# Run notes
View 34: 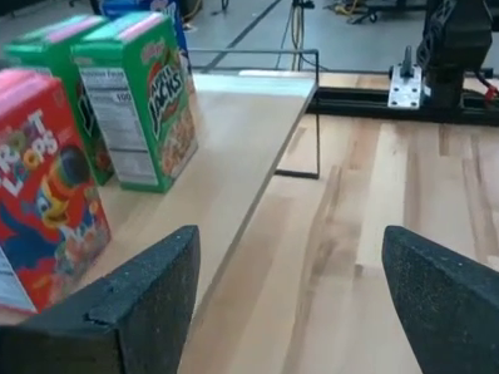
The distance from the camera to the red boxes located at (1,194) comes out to 19.2 cm.
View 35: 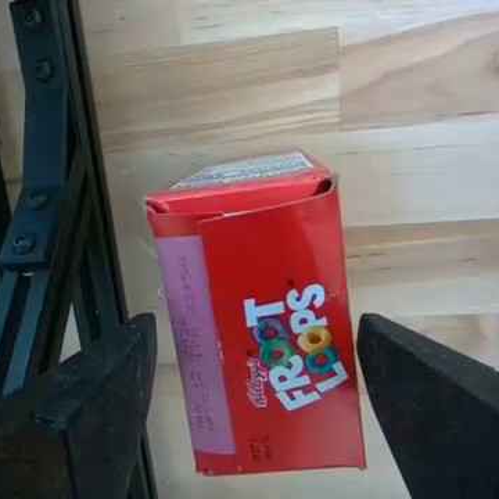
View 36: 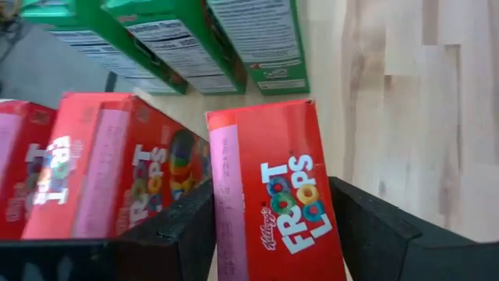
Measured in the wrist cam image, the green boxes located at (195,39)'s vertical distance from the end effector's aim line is 6.2 cm up.
